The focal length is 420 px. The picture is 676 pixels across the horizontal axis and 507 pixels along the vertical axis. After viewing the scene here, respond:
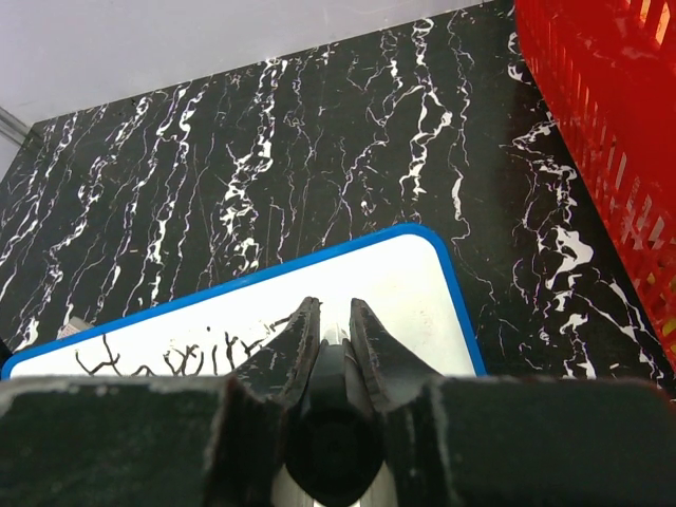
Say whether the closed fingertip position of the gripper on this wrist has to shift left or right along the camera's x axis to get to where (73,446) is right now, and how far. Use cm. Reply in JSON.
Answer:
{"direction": "left", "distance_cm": 1.9}

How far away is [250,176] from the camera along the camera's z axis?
0.504 m

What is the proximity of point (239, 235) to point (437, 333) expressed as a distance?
0.980 feet

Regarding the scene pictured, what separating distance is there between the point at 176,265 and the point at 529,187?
384 mm

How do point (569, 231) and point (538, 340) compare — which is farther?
point (569, 231)

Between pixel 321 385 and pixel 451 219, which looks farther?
pixel 451 219

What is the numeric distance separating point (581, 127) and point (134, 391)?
361 millimetres

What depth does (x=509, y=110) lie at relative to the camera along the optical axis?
1.396 ft

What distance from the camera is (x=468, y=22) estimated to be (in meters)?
0.506

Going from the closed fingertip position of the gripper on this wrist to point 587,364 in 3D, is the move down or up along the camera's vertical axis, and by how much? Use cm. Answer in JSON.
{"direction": "down", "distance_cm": 5.9}

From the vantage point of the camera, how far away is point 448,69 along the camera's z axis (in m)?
0.480

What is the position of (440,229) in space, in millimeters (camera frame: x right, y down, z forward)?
(92, -26, 387)

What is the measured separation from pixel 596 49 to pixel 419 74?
0.272 meters

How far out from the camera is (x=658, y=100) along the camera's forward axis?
19.3cm

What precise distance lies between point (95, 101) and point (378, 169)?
572 mm

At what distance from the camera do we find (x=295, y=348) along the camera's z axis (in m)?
0.100

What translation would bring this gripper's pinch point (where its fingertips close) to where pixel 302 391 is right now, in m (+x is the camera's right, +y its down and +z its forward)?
(-0.006, 0.005, -0.073)

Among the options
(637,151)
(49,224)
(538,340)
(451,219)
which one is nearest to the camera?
(637,151)

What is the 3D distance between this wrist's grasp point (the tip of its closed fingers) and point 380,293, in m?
0.083

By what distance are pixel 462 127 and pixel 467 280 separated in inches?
6.98

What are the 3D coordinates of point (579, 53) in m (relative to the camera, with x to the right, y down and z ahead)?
(0.158, -0.137, 0.273)

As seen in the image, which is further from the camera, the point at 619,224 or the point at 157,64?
the point at 157,64

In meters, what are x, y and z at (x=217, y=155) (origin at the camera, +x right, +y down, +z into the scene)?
(-0.165, -0.135, 0.545)

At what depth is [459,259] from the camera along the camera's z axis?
367mm

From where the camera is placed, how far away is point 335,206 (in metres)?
0.441

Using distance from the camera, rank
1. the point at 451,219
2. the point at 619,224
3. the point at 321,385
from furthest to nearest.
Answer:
the point at 451,219
the point at 619,224
the point at 321,385

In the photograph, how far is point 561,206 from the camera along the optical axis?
0.359 metres
